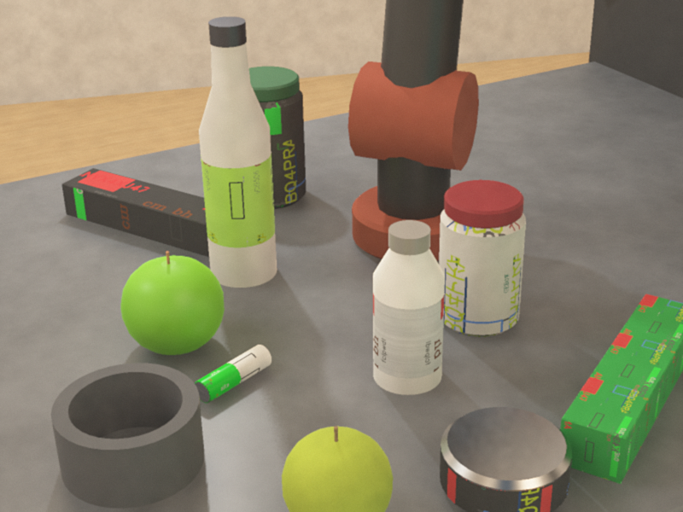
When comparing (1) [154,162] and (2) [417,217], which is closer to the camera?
(2) [417,217]

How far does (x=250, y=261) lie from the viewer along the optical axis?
0.953 metres

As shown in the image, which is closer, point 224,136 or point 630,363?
point 630,363

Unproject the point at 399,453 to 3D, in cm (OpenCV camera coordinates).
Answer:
(4.1, 13.7, 75.7)

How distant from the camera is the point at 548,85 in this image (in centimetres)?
141.5

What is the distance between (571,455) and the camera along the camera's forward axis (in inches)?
27.66

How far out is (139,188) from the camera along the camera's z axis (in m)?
1.071

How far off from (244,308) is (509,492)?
334mm

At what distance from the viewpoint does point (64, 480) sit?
729 millimetres

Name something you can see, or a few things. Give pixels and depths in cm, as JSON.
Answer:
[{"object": "bottle", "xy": [408, 312], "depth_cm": 78.3}]

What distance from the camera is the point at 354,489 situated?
2.131 feet

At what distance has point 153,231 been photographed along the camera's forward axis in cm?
104.1

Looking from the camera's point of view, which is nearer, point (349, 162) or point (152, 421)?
point (152, 421)

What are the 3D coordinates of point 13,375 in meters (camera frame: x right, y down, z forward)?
(-0.256, 0.093, 0.850)

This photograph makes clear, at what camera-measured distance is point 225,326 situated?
90.8 cm

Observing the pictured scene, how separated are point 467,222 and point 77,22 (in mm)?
3062

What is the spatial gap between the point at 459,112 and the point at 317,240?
19.3 centimetres

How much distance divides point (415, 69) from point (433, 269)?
23.3 centimetres
